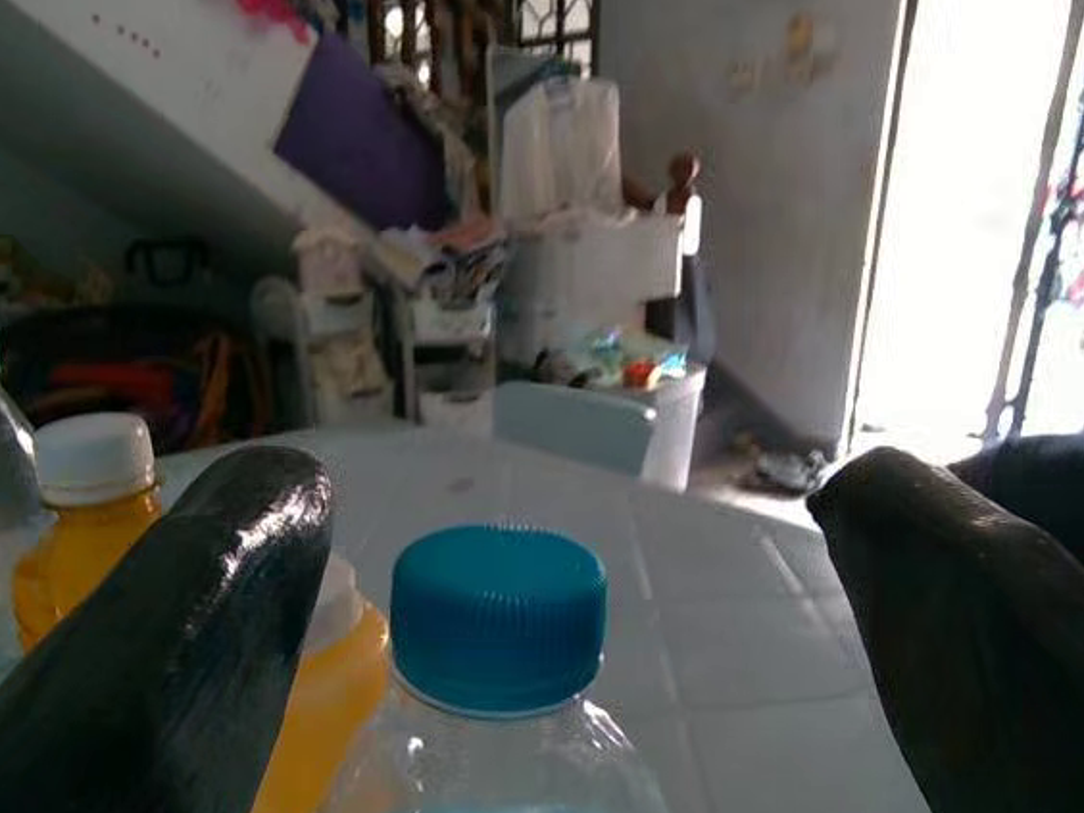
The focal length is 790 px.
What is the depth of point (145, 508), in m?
0.230
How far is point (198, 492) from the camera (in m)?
0.084
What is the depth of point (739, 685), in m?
0.434
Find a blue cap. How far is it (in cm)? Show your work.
Location: (500, 617)
Opposite edges: (391, 620), (606, 620)
Size in pixels = 606 − 391 = 215 px
Real size ≈ 3.0 cm
Depth = focal length × real size ÷ size in pixels = 790 × 3.0 ÷ 215 = 11.0 cm
